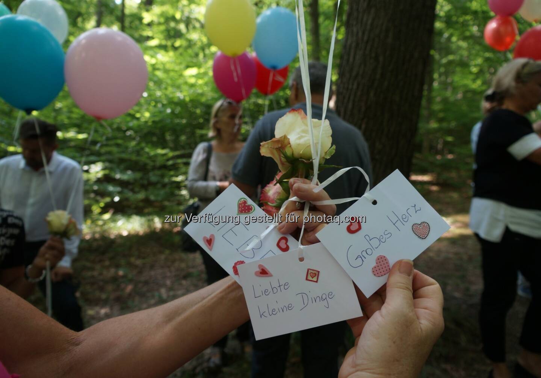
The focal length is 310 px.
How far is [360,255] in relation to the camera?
0.69 meters

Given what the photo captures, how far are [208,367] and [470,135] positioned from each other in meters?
10.4

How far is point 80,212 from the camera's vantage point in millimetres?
2543

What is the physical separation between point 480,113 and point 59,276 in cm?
881

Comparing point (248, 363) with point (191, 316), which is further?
point (248, 363)

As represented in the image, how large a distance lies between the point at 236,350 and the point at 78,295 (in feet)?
7.16

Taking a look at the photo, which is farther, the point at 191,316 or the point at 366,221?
the point at 191,316

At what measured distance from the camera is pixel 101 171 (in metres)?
4.47

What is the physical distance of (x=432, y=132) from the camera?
898cm

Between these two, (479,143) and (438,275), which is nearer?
(479,143)

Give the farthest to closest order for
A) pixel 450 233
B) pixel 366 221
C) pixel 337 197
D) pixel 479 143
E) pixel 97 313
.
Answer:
pixel 450 233
pixel 97 313
pixel 479 143
pixel 337 197
pixel 366 221

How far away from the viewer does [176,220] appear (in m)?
1.03

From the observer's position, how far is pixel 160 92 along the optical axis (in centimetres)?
472

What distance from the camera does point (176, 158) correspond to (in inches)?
205

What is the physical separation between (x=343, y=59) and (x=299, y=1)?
172 centimetres

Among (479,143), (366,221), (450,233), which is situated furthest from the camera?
(450,233)

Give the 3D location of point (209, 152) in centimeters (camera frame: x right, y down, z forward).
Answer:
(-51, -30, 262)

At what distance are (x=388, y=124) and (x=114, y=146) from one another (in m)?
4.06

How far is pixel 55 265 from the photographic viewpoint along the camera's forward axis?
86.0 inches

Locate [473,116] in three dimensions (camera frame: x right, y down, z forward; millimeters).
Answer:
(5007, -1780, 7684)

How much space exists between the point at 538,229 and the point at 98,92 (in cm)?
300

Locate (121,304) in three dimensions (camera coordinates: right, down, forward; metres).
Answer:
(-1.66, 1.29, 3.48)

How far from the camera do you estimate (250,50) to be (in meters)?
5.63
